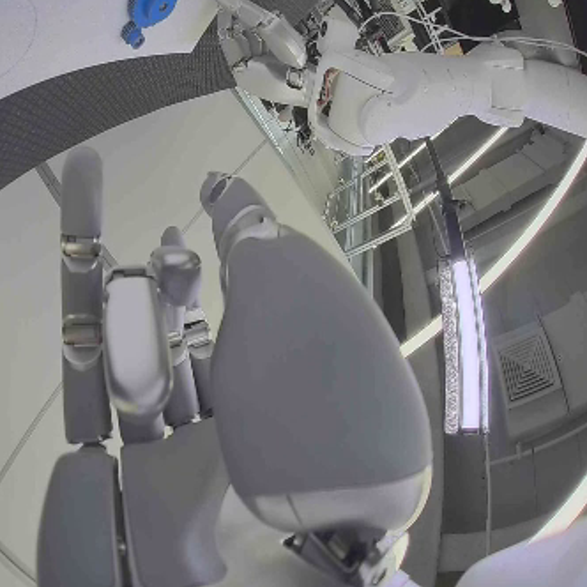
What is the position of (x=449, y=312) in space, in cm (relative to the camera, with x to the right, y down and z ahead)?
(41.0, 4.3, 56.1)

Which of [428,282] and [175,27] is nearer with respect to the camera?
[175,27]

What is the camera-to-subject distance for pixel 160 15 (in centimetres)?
14.8

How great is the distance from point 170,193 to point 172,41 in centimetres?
85.0

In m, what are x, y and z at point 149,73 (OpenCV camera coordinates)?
(-0.203, -0.266, 0.247)

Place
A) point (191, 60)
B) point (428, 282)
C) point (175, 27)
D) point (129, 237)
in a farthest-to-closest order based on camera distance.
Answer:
point (428, 282), point (129, 237), point (191, 60), point (175, 27)

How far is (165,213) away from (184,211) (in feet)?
0.331

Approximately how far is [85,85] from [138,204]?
0.840 m

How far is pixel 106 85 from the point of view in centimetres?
19.1

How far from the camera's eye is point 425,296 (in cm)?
216.3

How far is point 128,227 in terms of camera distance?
83.8 centimetres

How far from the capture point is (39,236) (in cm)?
57.0

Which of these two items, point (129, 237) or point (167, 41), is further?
point (129, 237)

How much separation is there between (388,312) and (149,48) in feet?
7.880

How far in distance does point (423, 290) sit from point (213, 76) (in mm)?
2313

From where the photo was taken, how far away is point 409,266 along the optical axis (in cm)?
240.4

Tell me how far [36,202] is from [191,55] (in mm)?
876

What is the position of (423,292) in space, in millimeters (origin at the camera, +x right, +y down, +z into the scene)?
(1275, 9, 2186)

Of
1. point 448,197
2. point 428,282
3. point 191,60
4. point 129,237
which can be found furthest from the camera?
point 428,282

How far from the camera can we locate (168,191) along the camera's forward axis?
0.958 metres

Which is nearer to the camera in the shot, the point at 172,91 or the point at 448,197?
the point at 172,91

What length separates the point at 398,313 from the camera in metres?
2.224

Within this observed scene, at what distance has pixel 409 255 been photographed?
246.5 centimetres
